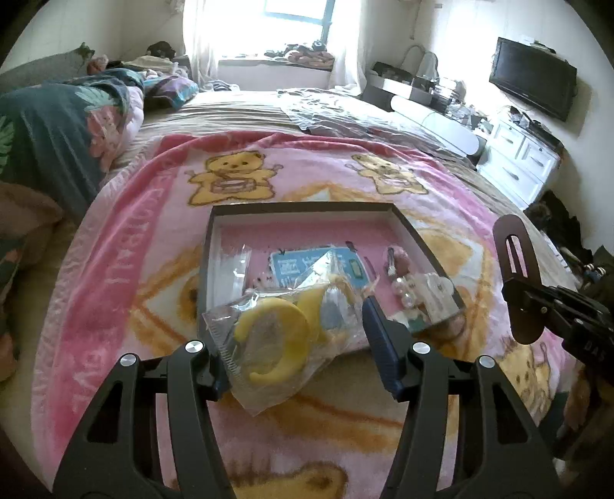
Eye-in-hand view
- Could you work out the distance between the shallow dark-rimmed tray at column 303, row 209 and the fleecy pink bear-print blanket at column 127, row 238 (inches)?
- 11.4 inches
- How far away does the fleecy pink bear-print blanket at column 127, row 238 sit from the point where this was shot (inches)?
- 11.6 inches
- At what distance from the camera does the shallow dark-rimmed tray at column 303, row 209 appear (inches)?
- 14.2 inches
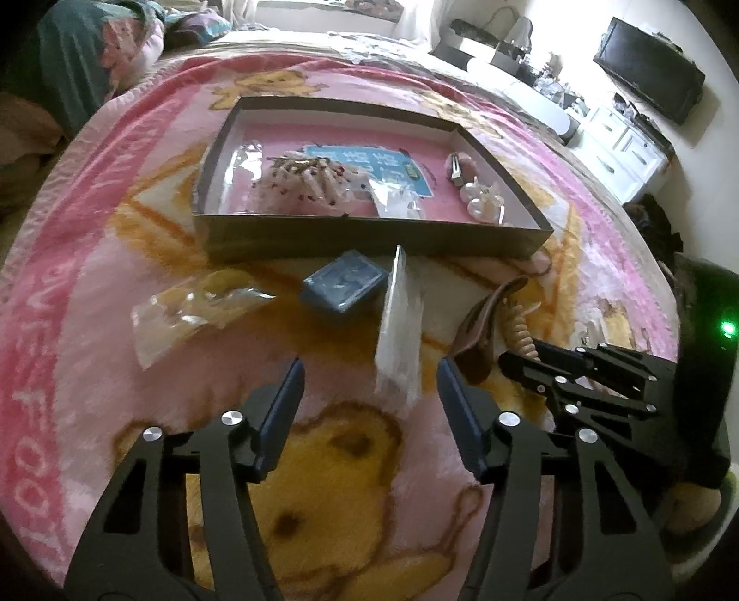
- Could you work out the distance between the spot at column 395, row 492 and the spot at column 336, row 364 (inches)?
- 2.9 inches
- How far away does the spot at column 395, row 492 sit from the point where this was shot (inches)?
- 4.4 inches
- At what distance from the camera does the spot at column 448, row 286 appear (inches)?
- 8.0 inches
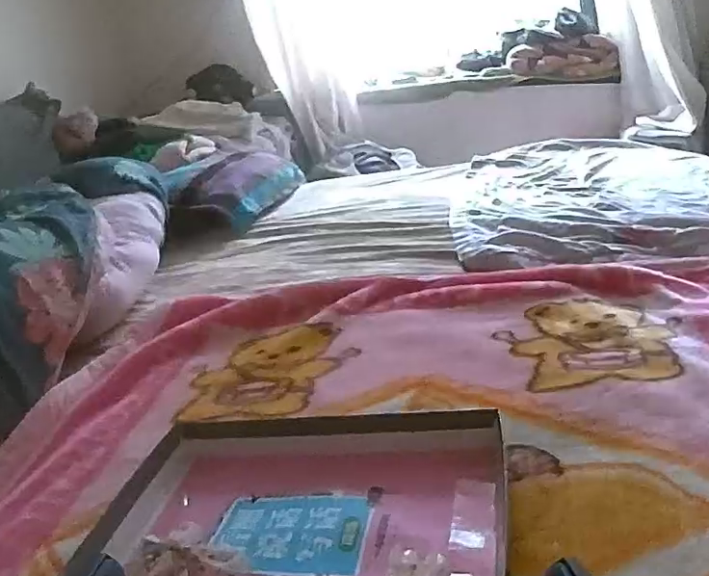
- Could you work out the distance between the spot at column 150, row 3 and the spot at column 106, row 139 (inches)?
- 44.9 inches
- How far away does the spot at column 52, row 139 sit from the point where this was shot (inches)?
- 79.5 inches
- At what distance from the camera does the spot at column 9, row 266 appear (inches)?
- 26.2 inches
